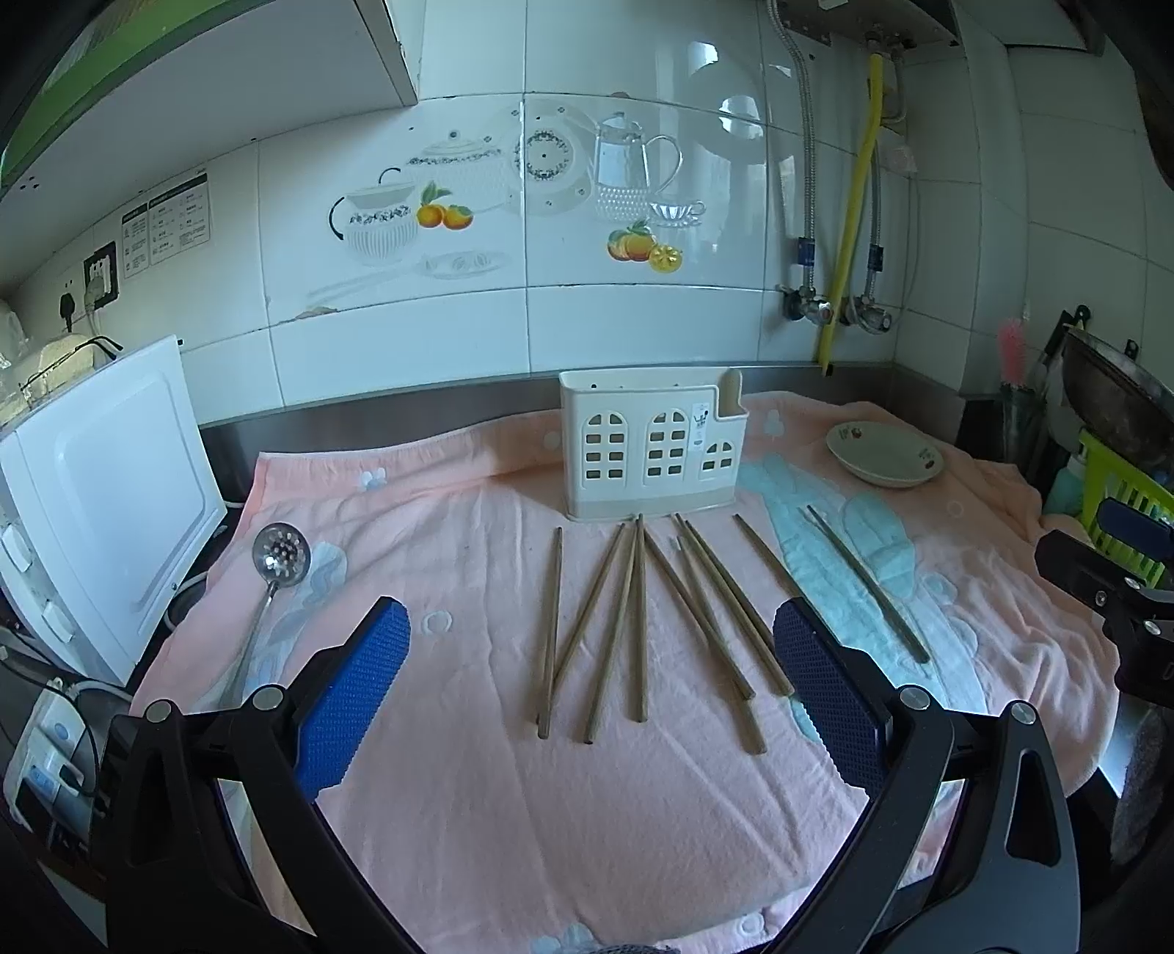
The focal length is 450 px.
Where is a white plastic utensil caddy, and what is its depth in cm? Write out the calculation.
Location: (650, 439)
Endpoints: (652, 368), (659, 515)
Size in pixels = sqrt((659 - 652)^2 + (515 - 368)^2) = 147 px
Physical size ≈ 15.5 cm
Depth = focal length * physical size / size in pixels = 450 * 15.5 / 147 = 47.4 cm
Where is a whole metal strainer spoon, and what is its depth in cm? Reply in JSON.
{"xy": [279, 548], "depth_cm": 35.9}
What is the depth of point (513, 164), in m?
0.423
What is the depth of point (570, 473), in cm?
44.8
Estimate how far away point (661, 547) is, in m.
0.428
